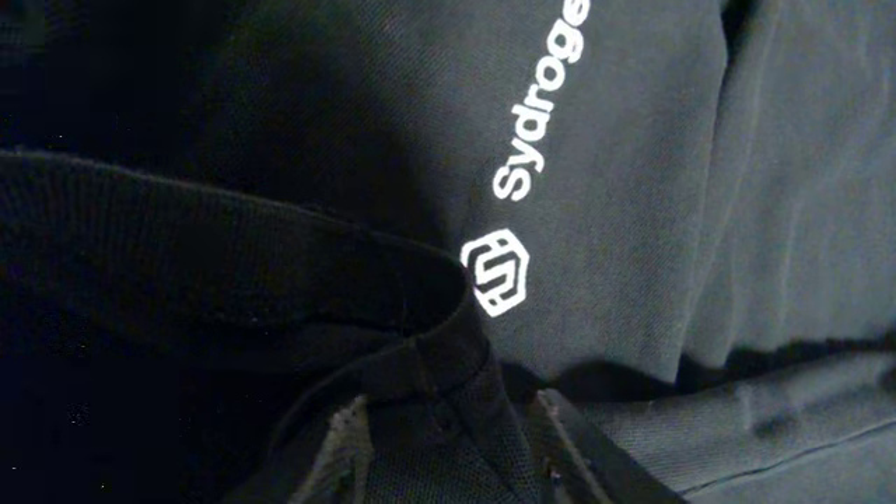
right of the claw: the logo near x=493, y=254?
Yes.
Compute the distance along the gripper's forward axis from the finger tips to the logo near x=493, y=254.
3.8 cm.
